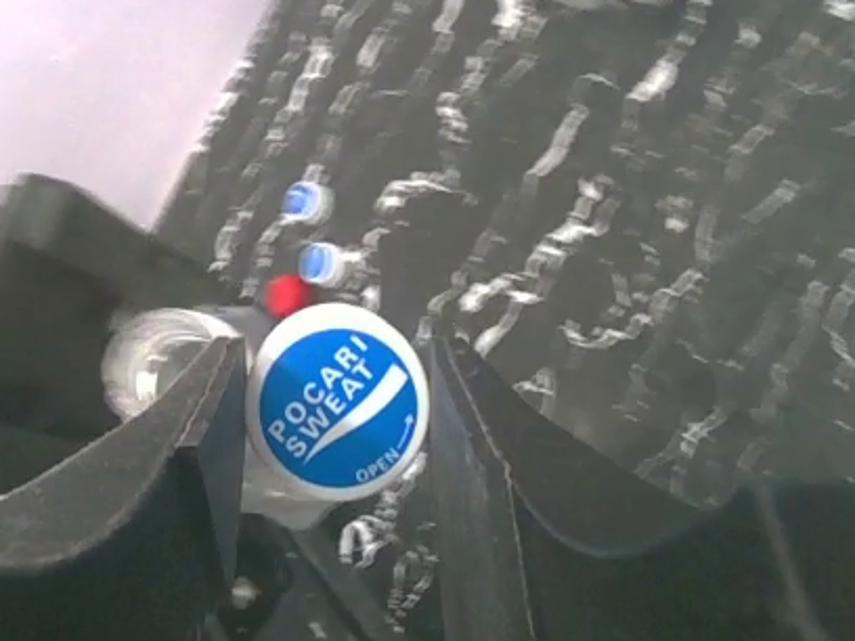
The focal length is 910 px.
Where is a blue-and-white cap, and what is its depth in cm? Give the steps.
Location: (336, 390)
Endpoints: (338, 304), (338, 499)
Span in the image = 499 - 304 = 195 px
Physical span ≈ 3.0 cm
Depth = focal length · physical span / span in the image = 910 · 3.0 / 195 = 14.0 cm
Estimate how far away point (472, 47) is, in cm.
58.1
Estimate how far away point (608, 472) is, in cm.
8.7
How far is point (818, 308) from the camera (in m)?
0.403
